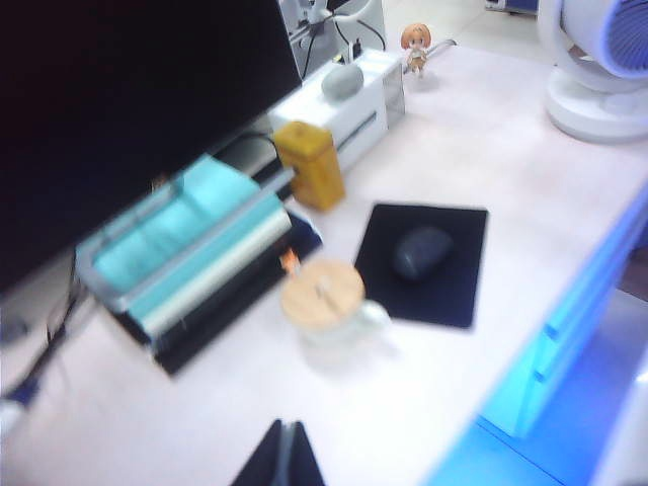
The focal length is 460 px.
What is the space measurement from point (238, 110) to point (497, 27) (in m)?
2.050

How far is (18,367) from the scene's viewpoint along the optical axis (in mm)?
677

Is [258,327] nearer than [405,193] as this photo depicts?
Yes

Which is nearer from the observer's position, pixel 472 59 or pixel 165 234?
pixel 165 234

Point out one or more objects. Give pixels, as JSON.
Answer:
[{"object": "white desk fan", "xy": [597, 61]}]

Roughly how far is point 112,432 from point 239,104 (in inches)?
17.79

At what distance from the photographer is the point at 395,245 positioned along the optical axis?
0.690 meters

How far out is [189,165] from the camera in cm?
60.6

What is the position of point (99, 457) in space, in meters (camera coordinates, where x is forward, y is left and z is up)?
(0.560, 0.283, -0.259)

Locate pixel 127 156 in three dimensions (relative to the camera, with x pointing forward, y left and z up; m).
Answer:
(0.539, 0.240, 0.103)

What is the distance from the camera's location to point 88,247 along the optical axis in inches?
26.43

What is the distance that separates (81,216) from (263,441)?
1.728 feet

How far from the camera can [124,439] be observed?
569 millimetres

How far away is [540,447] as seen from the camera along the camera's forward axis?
1192 mm

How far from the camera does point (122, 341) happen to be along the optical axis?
26.47 inches

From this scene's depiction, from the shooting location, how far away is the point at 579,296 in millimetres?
755

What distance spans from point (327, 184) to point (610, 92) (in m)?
0.470

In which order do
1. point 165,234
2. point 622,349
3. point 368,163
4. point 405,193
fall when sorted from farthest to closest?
point 622,349 → point 368,163 → point 405,193 → point 165,234
